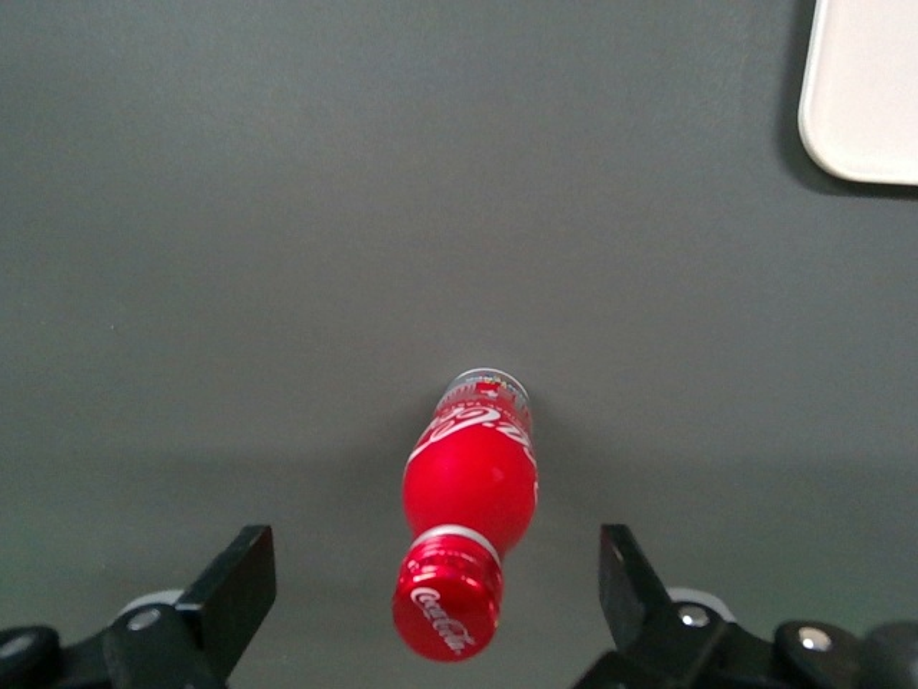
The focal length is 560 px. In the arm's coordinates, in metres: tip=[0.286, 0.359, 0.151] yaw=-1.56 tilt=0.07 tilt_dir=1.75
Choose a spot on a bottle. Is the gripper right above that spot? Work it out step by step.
Bottle: pixel (472, 487)
Going straight down, the gripper lands at: (444, 486)
Error right in the picture: about 0.010 m
Error up in the picture: about -0.001 m
Picture right, in the arm's axes = (cos(yaw), sin(yaw)) = (cos(-1.56), sin(-1.56)) = (0.011, -1.000)
Picture up, in the arm's axes = (-sin(yaw), cos(yaw)) = (1.000, 0.011)
Move = error right * picture right + error up * picture up = 0.010 * (0.011, -1.000) + (-0.001) * (1.000, 0.011) = (-0.001, -0.010) m
New position = tip + move = (0.286, 0.359) + (-0.001, -0.010) = (0.285, 0.349) m
Distance to move = sqrt((-0.001)^2 + (-0.010)^2) = 0.010 m
Lined up (within 0.02 m)? 0.010 < 0.02, so yes
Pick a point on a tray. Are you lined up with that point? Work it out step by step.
Tray: pixel (868, 99)
Going straight down, the gripper lands at: (444, 486)
Error right in the picture: about 0.207 m
Error up in the picture: about 0.154 m
Picture right, in the arm's axes = (cos(yaw), sin(yaw)) = (cos(-1.56), sin(-1.56)) = (0.011, -1.000)
Picture up, in the arm's axes = (-sin(yaw), cos(yaw)) = (1.000, 0.011)
Move = error right * picture right + error up * picture up = 0.207 * (0.011, -1.000) + 0.154 * (1.000, 0.011) = (0.156, -0.205) m
New position = tip + move = (0.286, 0.359) + (0.156, -0.205) = (0.442, 0.154) m
Distance to move = sqrt(0.156^2 + (-0.205)^2) = 0.258 m
Lined up (within 0.02 m)? 0.258 >= 0.02, so no
